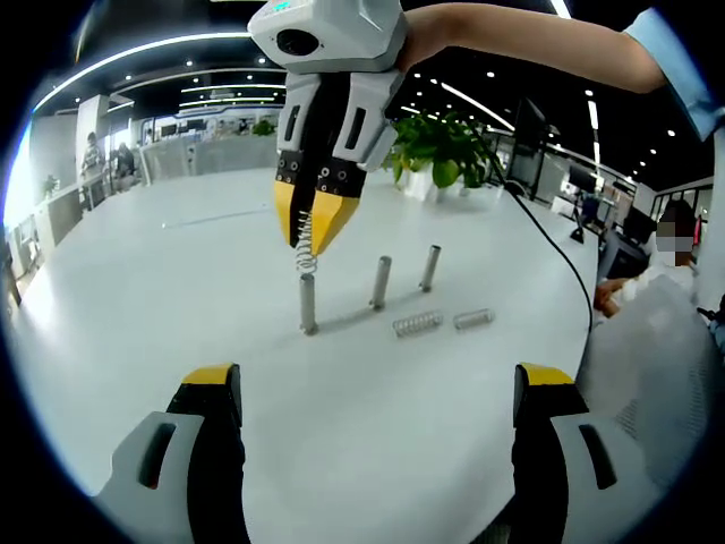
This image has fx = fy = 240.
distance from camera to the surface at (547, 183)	4.340 m
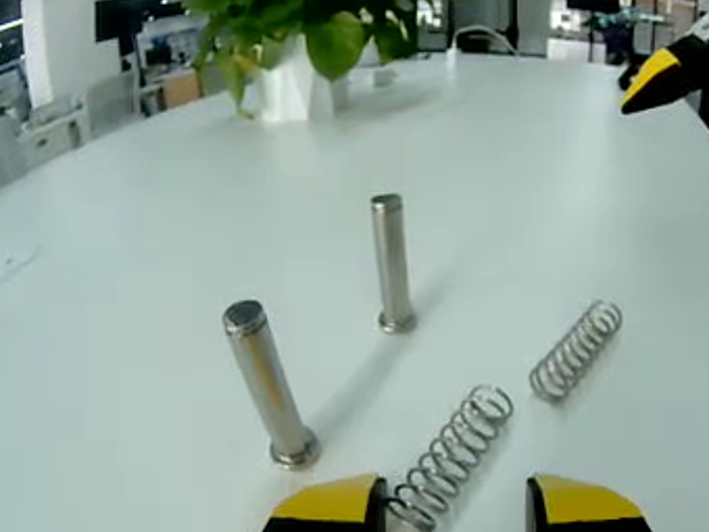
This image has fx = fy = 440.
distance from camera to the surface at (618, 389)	0.139 m
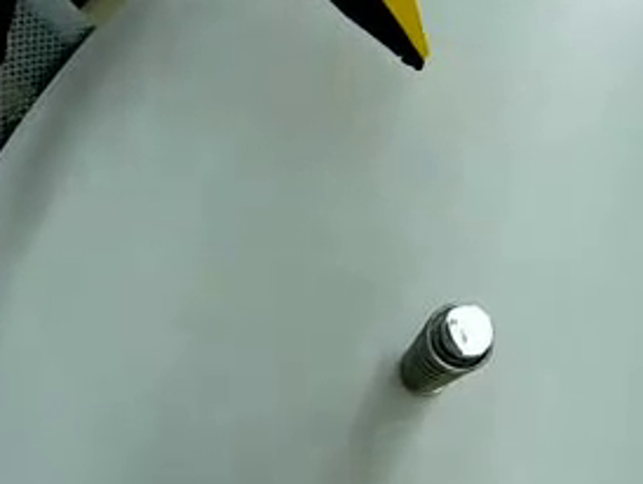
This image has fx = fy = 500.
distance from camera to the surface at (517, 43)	0.214 m
